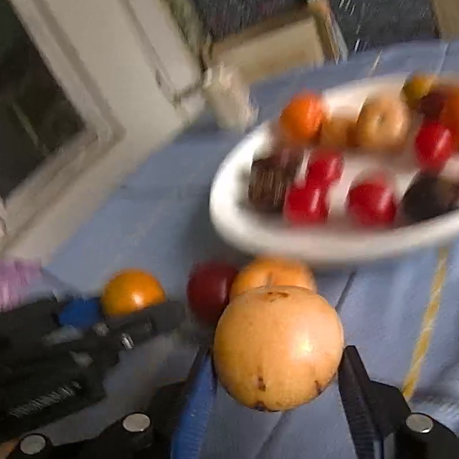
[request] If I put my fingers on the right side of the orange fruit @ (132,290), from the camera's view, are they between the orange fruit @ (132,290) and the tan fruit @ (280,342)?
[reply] Yes
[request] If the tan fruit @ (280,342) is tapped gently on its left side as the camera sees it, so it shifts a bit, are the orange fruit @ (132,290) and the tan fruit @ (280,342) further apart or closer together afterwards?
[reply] Further apart
